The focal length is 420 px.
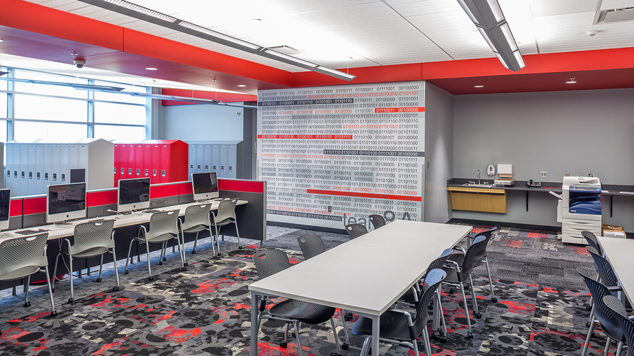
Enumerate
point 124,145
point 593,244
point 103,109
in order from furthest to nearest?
point 103,109, point 124,145, point 593,244

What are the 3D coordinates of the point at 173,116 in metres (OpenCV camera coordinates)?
(-4.62, -1.99, 13.65)

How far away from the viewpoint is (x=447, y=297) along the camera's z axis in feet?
15.3

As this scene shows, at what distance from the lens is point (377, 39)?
5.55 m

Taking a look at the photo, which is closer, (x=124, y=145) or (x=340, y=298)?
(x=340, y=298)

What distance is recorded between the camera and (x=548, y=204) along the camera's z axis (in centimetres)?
861

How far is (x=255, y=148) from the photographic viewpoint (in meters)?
13.0

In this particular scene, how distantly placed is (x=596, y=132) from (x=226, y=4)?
7478 millimetres

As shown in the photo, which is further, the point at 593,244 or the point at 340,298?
the point at 593,244

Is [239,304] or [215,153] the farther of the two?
[215,153]

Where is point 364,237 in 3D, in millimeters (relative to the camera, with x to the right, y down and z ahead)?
(493, 628, 4434)

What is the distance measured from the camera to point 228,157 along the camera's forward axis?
36.2 ft

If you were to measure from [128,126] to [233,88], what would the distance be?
590cm

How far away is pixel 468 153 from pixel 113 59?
720 centimetres

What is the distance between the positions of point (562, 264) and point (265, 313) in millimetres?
4473

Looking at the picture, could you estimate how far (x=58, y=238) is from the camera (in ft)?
14.5

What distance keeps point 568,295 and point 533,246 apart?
100 inches

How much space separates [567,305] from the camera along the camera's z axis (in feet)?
14.6

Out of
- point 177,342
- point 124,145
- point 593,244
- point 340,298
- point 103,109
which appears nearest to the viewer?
point 340,298

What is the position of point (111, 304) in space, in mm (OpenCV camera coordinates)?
(-2107, 1304, 4348)

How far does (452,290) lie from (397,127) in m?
3.35

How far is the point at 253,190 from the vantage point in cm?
713

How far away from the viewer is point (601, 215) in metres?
7.46
